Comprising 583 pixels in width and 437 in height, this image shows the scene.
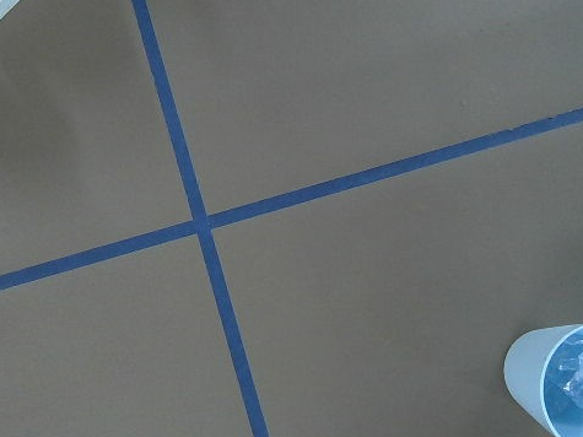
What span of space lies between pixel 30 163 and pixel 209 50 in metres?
0.149

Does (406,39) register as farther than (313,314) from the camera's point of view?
Yes

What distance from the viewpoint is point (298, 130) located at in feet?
1.353

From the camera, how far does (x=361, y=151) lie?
16.17 inches

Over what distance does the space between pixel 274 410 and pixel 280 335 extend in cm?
5.1

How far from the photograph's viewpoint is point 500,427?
0.388m

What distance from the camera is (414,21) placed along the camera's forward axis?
0.423 meters

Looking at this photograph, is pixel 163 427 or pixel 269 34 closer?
pixel 163 427

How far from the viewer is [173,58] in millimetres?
418

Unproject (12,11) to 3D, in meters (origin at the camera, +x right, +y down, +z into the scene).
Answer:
(-0.200, -0.149, 0.421)

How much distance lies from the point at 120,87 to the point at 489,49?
27.0cm

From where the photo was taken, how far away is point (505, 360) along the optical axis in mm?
393

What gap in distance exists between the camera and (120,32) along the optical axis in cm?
42.0

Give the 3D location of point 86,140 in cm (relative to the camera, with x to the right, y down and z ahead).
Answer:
(-14.4, -5.5, 41.0)

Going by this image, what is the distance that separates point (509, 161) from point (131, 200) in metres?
0.272

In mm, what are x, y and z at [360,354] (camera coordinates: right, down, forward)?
(48, 94, 393)

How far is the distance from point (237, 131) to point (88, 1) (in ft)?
0.473

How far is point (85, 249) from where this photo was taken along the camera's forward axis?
401 millimetres

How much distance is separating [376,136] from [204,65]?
0.441 ft

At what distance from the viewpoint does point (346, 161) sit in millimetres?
410

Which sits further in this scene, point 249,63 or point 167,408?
point 249,63
